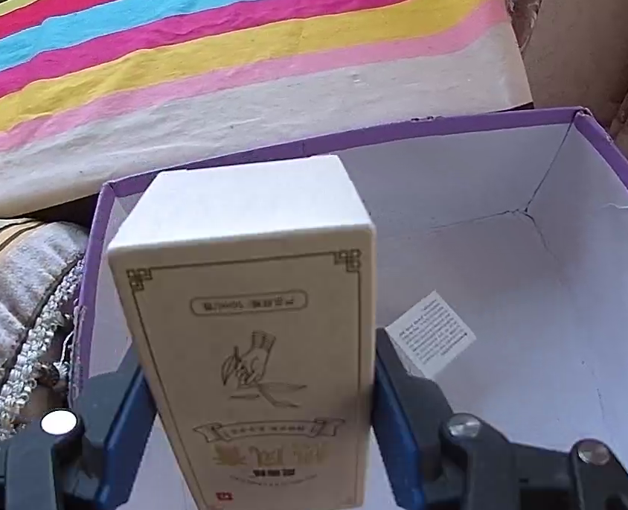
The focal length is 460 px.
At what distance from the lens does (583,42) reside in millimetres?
699

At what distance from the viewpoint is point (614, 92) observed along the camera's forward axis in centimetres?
83.0

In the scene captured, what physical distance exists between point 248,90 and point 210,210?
0.196 metres

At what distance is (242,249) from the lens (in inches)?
3.24

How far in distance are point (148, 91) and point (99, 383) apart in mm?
235

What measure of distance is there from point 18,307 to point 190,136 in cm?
13.5

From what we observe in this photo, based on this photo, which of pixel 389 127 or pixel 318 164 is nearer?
pixel 318 164

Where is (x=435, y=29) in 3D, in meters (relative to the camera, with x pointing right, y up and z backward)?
(0.091, 0.158, -0.292)

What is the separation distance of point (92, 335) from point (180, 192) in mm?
124

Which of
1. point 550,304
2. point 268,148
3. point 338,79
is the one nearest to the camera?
point 268,148

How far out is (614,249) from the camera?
25.0 centimetres

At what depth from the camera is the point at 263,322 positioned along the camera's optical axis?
0.292 ft

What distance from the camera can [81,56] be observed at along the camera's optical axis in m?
0.296

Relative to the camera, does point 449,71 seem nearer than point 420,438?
No

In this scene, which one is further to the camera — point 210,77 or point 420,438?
point 210,77

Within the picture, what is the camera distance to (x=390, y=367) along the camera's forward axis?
10.3cm

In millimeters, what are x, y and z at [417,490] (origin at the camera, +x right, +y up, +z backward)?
(19, -41, -72)

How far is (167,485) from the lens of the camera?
9.17 inches

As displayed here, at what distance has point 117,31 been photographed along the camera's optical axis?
312 millimetres

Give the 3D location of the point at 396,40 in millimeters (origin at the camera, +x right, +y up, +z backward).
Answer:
(60, 147, -290)

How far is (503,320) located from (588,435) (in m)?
0.107

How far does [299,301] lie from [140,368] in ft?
0.132

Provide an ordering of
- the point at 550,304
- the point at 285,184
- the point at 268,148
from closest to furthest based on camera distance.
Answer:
the point at 285,184 → the point at 268,148 → the point at 550,304
